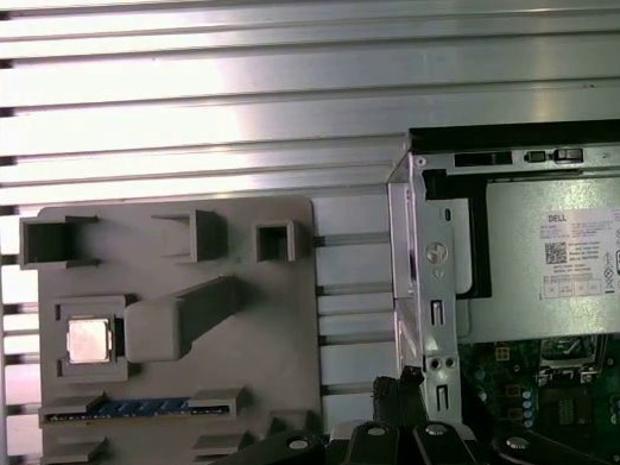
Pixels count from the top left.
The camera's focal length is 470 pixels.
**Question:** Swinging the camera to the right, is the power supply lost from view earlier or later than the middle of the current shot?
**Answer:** later

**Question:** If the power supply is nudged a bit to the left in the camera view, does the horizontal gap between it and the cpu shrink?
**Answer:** yes

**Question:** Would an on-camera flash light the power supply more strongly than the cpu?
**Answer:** yes

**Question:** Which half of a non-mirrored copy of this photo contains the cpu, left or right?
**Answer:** left

